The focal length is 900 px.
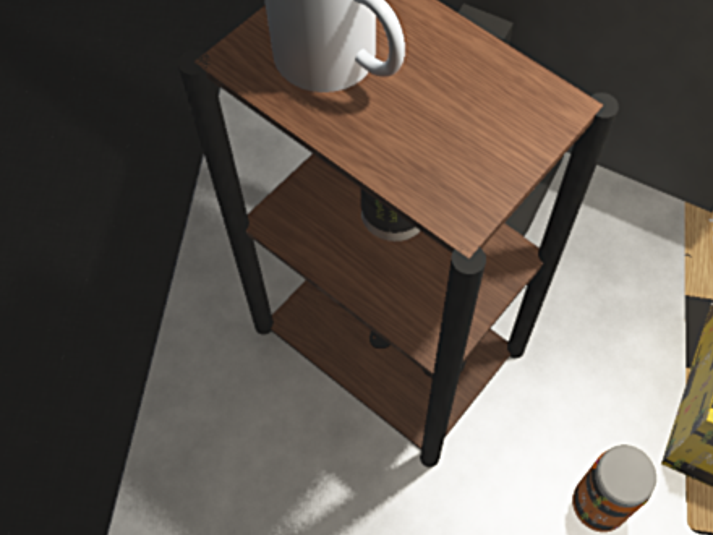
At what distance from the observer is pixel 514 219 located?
3.558 ft

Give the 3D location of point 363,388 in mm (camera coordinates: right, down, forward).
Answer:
(9, 132, 994)

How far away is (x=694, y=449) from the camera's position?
0.882 meters

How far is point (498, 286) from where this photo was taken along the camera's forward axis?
2.613 ft

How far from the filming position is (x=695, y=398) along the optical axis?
904mm

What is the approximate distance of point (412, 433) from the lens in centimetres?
96.9

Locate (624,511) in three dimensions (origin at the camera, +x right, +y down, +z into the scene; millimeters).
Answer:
(252, 229, 833)

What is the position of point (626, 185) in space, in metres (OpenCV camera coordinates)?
(0.346, -0.104, 1.116)

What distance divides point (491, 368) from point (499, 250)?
22.8 cm

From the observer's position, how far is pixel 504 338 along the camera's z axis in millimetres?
1025

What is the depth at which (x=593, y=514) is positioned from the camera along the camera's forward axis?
880 millimetres

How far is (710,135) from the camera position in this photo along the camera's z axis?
0.870 m

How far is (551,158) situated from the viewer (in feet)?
1.932
